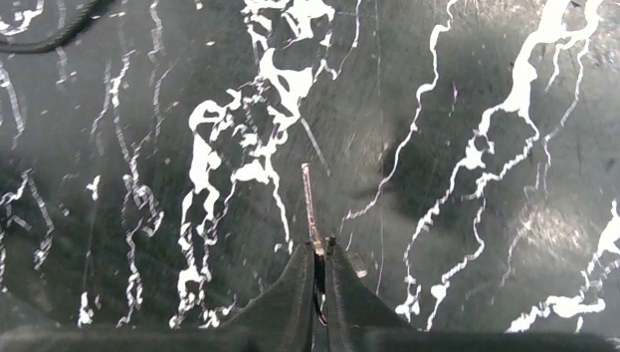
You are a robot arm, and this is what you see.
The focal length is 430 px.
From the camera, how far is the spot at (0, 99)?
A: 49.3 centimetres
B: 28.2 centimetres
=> B: 28.2 centimetres
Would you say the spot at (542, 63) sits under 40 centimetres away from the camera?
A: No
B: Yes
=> B: Yes
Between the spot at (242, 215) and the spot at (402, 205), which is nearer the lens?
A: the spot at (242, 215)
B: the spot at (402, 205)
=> B: the spot at (402, 205)
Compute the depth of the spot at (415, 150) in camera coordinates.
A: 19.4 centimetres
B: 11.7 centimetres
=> A: 19.4 centimetres
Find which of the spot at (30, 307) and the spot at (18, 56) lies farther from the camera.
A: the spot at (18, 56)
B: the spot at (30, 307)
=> B: the spot at (30, 307)
